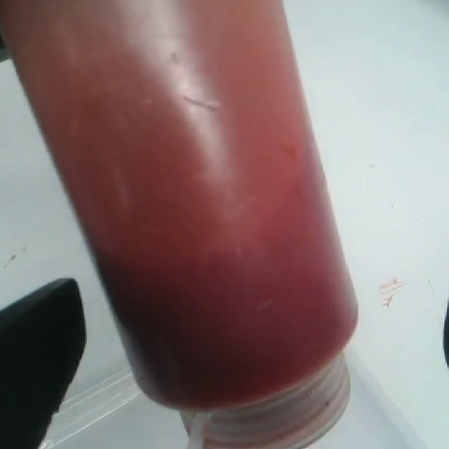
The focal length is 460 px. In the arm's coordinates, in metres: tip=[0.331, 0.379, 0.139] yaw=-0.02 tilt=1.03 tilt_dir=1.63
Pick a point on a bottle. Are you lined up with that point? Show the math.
Bottle: at (201, 206)
Spot straight below the gripper: (262, 335)
Offset right in the picture ≈ -0.007 m
Offset up in the picture ≈ 0.007 m
Picture right, in the arm's axes = (cos(yaw), sin(yaw)) = (cos(-0.02), sin(-0.02)) = (1.000, -0.020)
Picture up, in the arm's axes = (-sin(yaw), cos(yaw)) = (0.020, 1.000)
Move = offset right · picture right + offset up · picture up = -0.007 · (1.000, -0.020) + 0.007 · (0.020, 1.000) = (-0.007, 0.007) m
Goal = tip + move = (0.331, 0.379) + (-0.007, 0.007) = (0.324, 0.386) m
Length of the move = √((-0.007)² + 0.007²) = 0.010 m
Lined up (within 0.02 m)? 0.010 < 0.02, so yes
